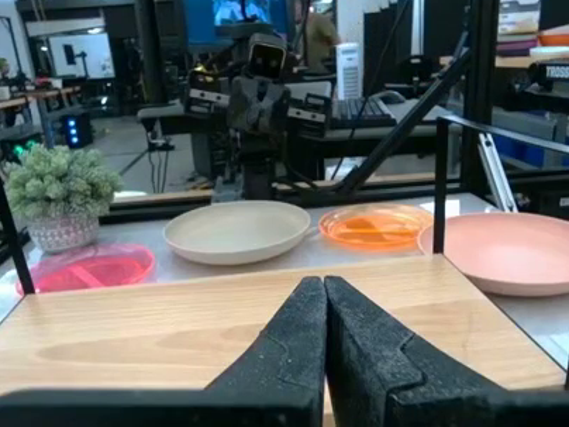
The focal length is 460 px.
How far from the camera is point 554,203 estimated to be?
0.795 meters

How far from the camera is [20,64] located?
13.772 feet

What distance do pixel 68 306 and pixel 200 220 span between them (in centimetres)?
30.7

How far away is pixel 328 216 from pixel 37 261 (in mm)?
416

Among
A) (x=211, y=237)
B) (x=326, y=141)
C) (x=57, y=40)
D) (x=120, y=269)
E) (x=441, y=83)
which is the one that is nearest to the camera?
(x=120, y=269)

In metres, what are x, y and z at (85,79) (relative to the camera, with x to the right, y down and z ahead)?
(-1.806, -1.211, 4.143)

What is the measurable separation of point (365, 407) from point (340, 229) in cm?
58.6

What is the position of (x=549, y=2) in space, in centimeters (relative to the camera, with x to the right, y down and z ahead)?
(139.7, -111.0, 241.4)

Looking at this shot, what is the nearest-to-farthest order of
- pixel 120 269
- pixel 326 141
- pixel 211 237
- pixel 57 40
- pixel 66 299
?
pixel 66 299 < pixel 120 269 < pixel 211 237 < pixel 326 141 < pixel 57 40

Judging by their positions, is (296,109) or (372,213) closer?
(296,109)

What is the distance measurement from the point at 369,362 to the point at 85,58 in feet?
15.176

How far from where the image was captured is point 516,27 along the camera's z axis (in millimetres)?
2319

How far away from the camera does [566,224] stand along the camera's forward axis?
53.4 cm

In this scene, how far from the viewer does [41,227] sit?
1.999ft

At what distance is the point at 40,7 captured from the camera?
4038 millimetres

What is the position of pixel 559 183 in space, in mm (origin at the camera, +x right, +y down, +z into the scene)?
(472, -50, 781)

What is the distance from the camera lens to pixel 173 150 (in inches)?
48.05

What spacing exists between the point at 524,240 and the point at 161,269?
0.443 meters

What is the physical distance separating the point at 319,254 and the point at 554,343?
0.276 metres

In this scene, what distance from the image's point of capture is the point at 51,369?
316 millimetres

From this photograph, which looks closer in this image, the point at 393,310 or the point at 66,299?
the point at 393,310

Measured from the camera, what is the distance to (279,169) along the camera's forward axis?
2.712 ft

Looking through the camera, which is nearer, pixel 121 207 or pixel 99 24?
pixel 121 207
